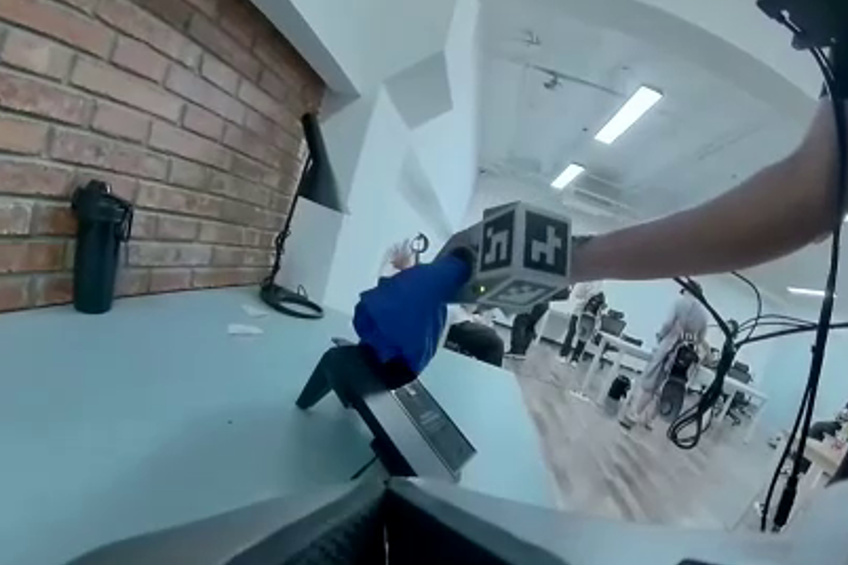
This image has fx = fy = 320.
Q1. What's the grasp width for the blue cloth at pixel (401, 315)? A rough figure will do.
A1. 0.10 meters.

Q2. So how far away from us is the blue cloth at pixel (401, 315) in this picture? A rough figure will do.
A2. 0.37 meters.

